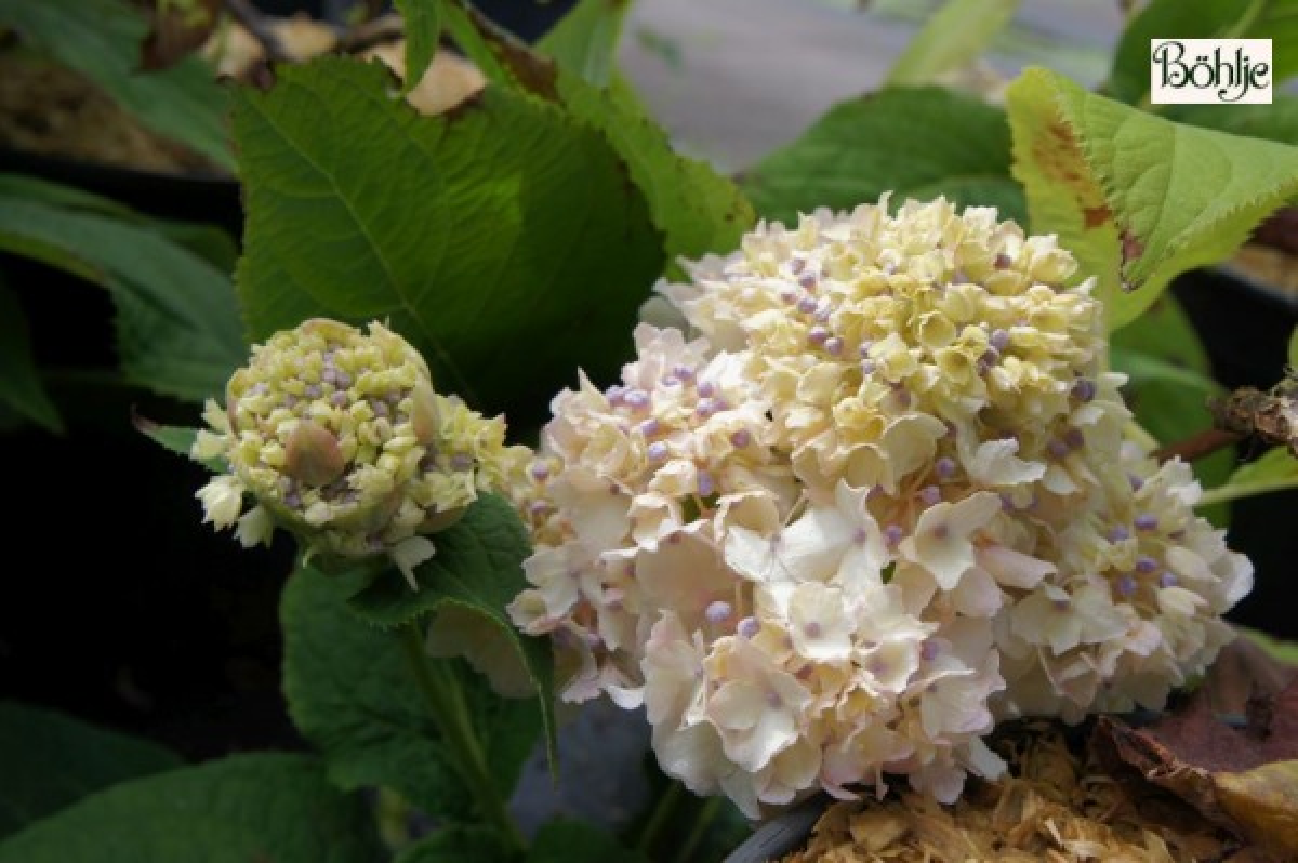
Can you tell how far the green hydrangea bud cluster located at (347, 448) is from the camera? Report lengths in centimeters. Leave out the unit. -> 43.8
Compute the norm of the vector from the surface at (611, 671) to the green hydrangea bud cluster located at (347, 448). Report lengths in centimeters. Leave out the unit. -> 7.5
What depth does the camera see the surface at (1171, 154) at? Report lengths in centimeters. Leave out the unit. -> 46.3
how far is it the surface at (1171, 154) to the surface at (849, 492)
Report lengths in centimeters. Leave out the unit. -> 9.9
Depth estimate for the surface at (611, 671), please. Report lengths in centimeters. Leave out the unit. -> 47.0
